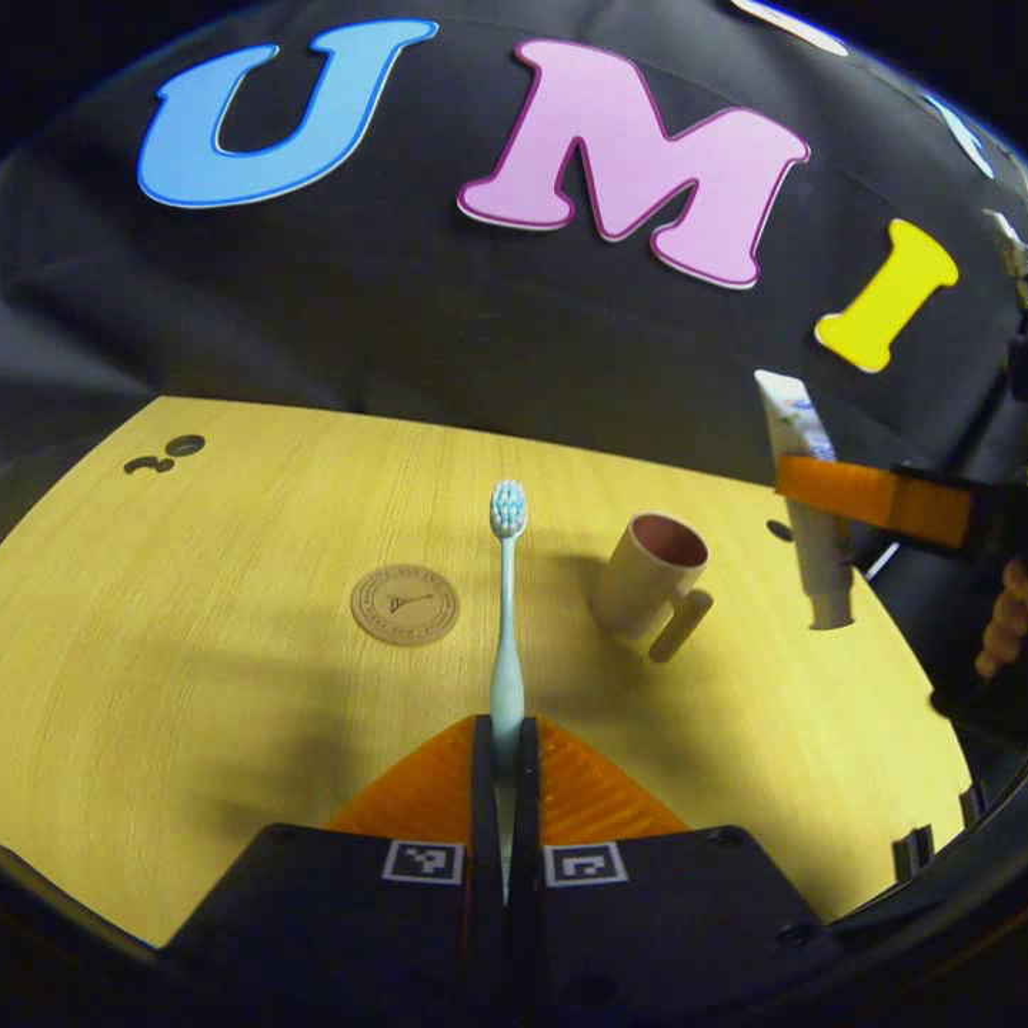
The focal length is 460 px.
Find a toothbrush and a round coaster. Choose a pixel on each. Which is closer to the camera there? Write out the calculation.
Toothbrush: at (509, 494), depth ≈ 16.9 cm
Round coaster: at (407, 601), depth ≈ 35.9 cm
Depths: 16.9 < 35.9
Answer: toothbrush
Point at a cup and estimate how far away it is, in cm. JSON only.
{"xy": [656, 566], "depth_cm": 32.4}
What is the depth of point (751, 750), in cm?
27.5
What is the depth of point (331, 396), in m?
0.546
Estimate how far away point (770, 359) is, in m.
0.502
